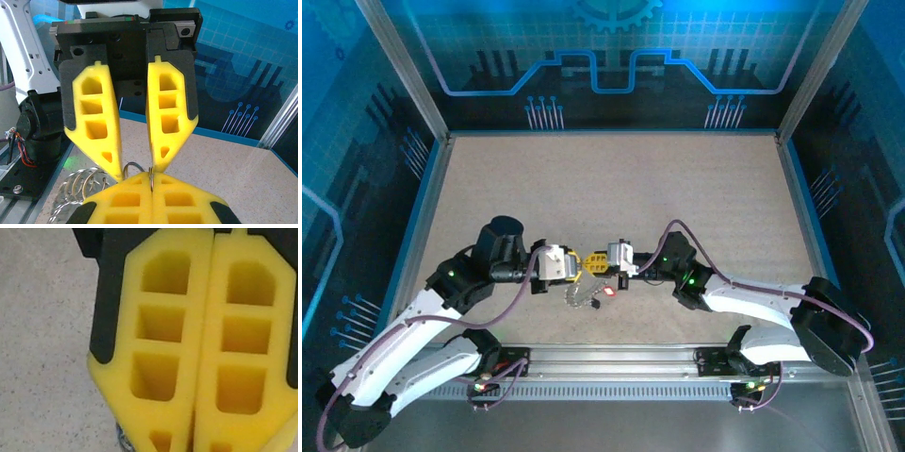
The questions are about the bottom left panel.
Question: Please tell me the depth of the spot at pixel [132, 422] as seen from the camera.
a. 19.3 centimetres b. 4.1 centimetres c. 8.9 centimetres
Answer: c

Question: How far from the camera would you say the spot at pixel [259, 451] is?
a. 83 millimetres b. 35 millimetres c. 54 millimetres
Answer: a

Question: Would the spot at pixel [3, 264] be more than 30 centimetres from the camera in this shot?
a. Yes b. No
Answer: a

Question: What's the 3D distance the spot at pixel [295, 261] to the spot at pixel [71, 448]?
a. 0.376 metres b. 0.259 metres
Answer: a

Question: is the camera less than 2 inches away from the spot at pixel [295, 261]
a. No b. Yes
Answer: a

